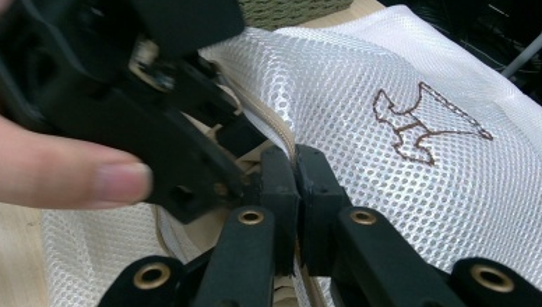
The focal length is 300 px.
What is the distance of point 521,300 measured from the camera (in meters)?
0.063

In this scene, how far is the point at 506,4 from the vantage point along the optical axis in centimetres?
155.1

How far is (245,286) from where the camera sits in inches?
2.51

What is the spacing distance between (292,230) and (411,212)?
3.88 inches

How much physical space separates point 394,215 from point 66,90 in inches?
6.10

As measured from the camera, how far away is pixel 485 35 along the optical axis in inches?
65.01

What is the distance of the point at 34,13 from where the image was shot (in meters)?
0.064

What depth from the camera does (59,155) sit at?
7.0 centimetres

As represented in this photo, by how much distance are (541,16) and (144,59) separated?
78.92 inches

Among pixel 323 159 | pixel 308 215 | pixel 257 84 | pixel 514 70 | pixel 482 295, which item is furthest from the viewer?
pixel 514 70

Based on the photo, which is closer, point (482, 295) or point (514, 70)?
point (482, 295)

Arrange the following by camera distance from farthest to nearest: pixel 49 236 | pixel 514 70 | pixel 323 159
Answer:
pixel 514 70, pixel 49 236, pixel 323 159

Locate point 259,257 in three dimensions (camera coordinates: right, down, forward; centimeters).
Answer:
(-0.3, 2.5, 7.2)

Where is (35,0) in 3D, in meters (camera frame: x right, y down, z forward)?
(-0.053, -0.034, 0.066)

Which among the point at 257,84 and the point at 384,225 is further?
the point at 257,84

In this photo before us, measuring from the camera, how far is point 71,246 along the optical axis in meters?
0.181

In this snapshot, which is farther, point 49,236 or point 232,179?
point 49,236

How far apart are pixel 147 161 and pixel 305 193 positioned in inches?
1.92

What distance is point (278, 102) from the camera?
0.145 meters

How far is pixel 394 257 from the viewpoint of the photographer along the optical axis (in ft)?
0.235

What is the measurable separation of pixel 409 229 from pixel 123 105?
0.498 feet

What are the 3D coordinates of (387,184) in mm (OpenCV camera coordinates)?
(64, 17, 168)
